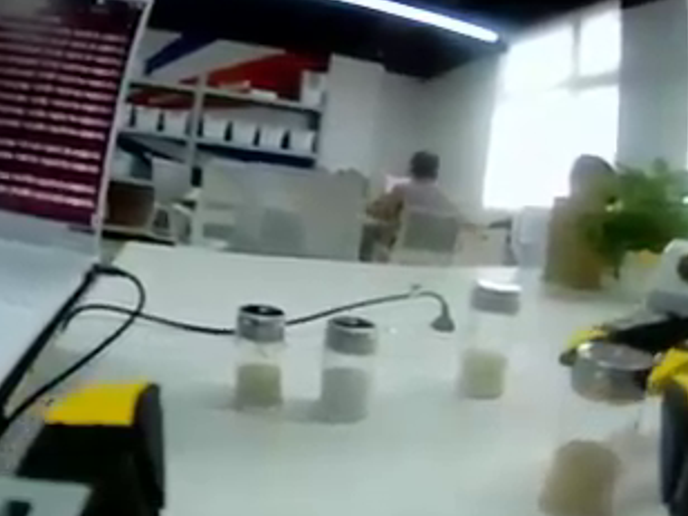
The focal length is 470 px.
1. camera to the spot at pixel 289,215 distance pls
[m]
1.737
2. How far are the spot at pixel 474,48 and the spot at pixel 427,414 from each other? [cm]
501.0
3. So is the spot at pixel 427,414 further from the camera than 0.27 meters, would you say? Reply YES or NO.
YES
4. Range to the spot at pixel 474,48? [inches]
181.2
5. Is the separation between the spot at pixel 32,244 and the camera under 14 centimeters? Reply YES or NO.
NO
